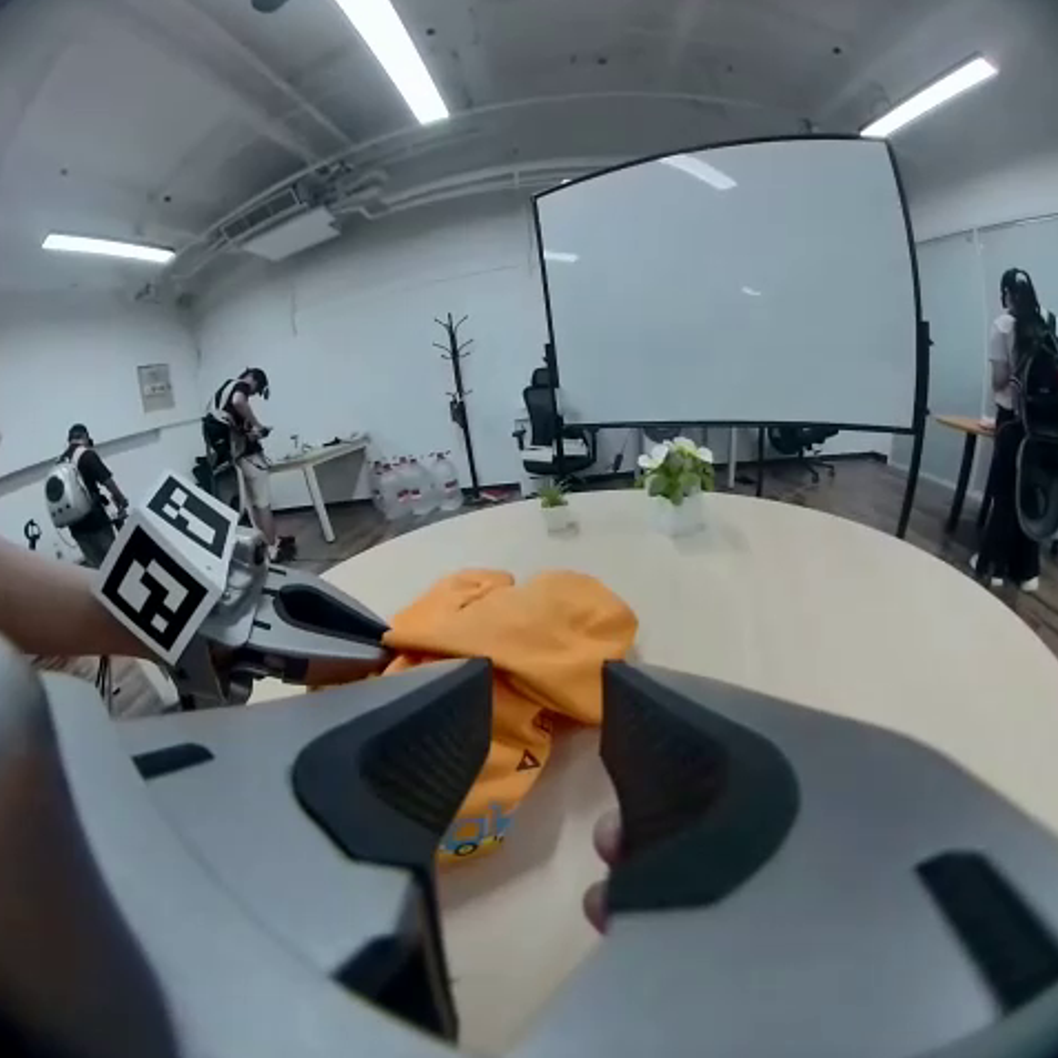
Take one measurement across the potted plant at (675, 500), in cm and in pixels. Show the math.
Physical size ≈ 14.1 cm
Edge pixels: (675, 440), (675, 533)
Size in the image = 533 - 440 = 93 px
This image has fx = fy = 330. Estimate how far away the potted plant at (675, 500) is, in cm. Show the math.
Distance from the camera = focal length · physical size / size in the image = 330 · 14.1 / 93 = 50.0 cm
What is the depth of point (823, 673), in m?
0.23
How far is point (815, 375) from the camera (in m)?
0.77
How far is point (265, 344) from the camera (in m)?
2.91
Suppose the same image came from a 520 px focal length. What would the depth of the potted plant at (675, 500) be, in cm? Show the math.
Distance from the camera = focal length · physical size / size in the image = 520 · 14.1 / 93 = 78.8 cm
